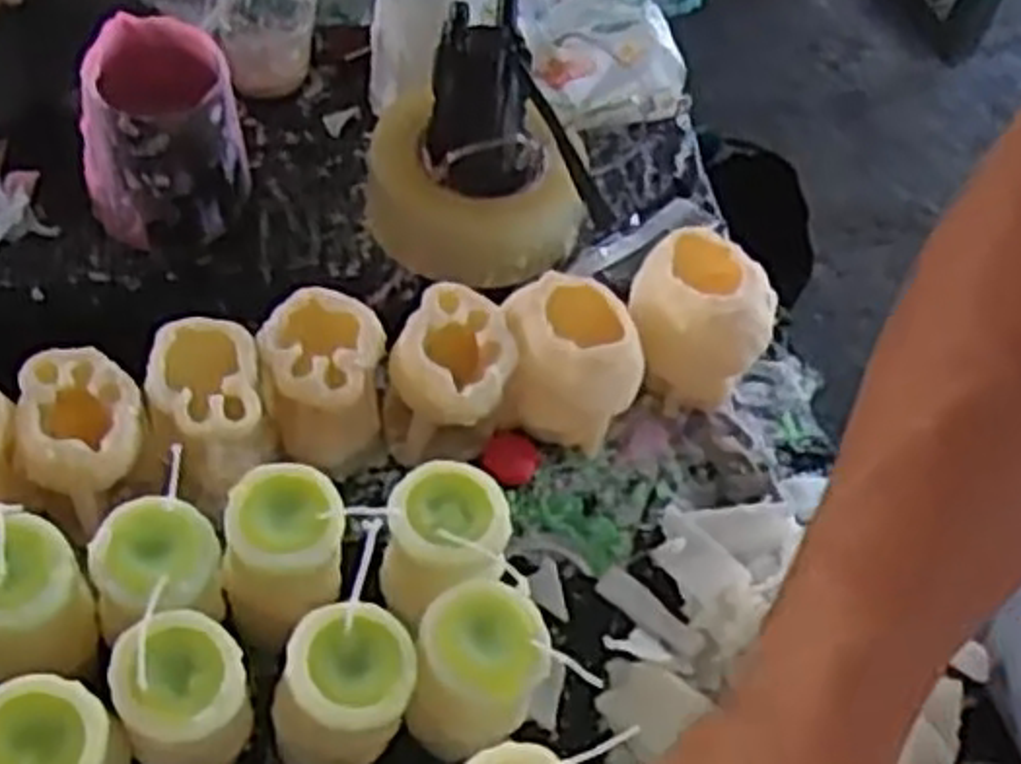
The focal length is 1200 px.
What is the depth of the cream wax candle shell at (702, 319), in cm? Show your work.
Edge pixels: (702, 227), (702, 410)
Actual span ≈ 10.2 cm
Span in pixels = 410 - 227 = 183 px
Distance = focal length × actual span / span in pixels = 1200 × 10.2 / 183 = 66.9 cm
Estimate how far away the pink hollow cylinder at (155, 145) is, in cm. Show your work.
Edge pixels: (164, 15), (164, 248)
Actual span ≈ 13.8 cm
Span in pixels = 248 - 15 = 233 px
Distance = focal length × actual span / span in pixels = 1200 × 13.8 / 233 = 71.1 cm
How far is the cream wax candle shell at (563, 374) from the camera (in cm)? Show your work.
Edge pixels: (571, 274), (571, 447)
Actual span ≈ 9.3 cm
Span in pixels = 447 - 274 = 173 px
Distance = focal length × actual span / span in pixels = 1200 × 9.3 / 173 = 64.5 cm
